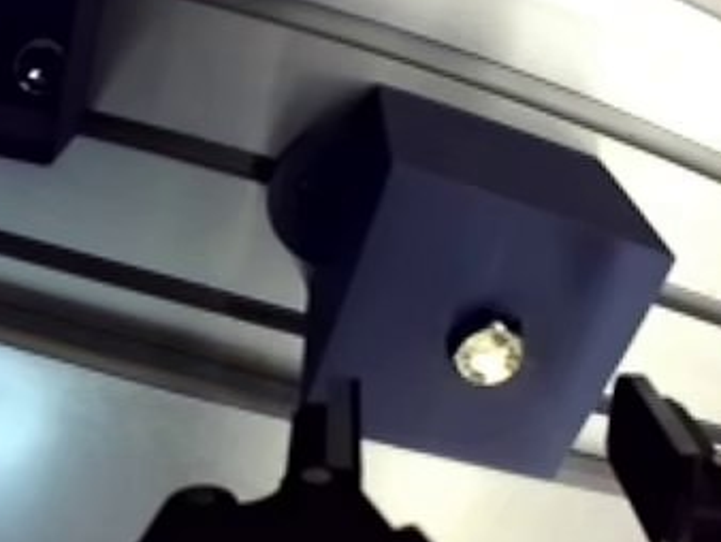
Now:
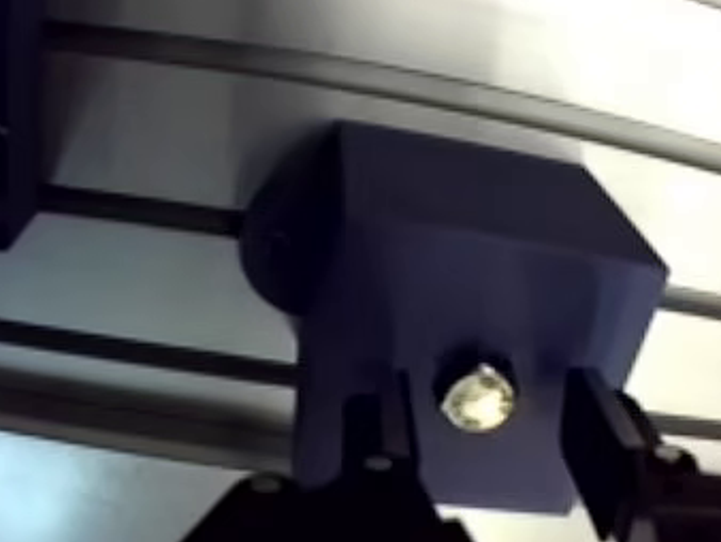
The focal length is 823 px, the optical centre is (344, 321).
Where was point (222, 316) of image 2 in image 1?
[239, 258]
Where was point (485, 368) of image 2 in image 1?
[498, 325]
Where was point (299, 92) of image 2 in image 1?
[344, 53]
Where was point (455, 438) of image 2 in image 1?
[461, 390]
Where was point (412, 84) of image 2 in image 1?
[449, 59]
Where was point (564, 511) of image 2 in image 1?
[551, 476]
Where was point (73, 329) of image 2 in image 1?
[89, 254]
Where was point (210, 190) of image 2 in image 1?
[244, 135]
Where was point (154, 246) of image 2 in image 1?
[182, 181]
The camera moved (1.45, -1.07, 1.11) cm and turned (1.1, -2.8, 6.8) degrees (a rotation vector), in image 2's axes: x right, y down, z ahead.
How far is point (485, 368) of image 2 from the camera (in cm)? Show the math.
Match in image 1: (498, 325)
Lens distortion: small
Without the rotation = (498, 325) rotated by (-1.1, 2.8, -6.8) degrees = (540, 320)
Parallax in x = 540 − 485 = 55 px
Pixels from centre = 540 − 344 = 196 px
Depth = (focal length × move right − pixels from centre × move ahead) / parallax = (823 × 1.45 − 196 × 1.11) / 55 = (1193.35 − 217.56) / 55 = 975.79 / 55 = 17.7 cm
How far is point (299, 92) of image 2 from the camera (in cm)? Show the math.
Match in image 1: (344, 53)
Lens distortion: too large to triangulate
Depth ≈ 22.1 cm
